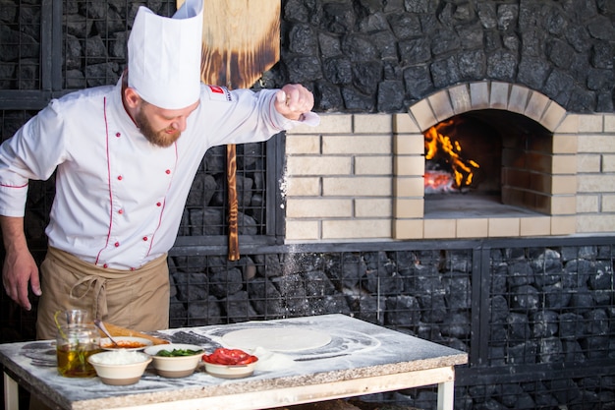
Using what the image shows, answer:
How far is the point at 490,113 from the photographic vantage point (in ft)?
18.8

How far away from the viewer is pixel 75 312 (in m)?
3.10

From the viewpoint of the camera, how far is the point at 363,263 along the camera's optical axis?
5.37 meters

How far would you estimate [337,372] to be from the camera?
3.30m

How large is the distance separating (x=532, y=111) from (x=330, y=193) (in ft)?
4.05

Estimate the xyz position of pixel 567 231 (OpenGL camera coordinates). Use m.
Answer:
(1.48, -0.15, -5.60)

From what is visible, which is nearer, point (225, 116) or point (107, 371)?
point (107, 371)

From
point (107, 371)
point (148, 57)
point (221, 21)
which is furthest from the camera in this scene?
point (221, 21)

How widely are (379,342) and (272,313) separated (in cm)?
162

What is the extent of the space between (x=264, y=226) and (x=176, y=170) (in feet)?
4.21

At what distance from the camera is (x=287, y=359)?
11.1 ft

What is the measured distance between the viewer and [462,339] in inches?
218

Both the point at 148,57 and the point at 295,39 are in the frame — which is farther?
the point at 295,39

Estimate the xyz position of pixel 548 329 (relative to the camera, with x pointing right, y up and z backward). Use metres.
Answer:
(1.39, -0.72, -5.65)

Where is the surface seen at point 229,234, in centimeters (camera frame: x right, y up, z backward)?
(-41, -15, -514)

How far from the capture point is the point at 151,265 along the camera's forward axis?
13.6 ft

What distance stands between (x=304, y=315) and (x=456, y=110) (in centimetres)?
139

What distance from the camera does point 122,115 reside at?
12.7ft

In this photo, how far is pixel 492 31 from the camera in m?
5.45

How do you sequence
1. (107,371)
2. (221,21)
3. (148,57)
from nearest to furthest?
(107,371) < (148,57) < (221,21)

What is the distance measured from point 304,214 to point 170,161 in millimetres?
1434

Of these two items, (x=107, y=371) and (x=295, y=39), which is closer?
(x=107, y=371)

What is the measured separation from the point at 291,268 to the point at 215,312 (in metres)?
0.46
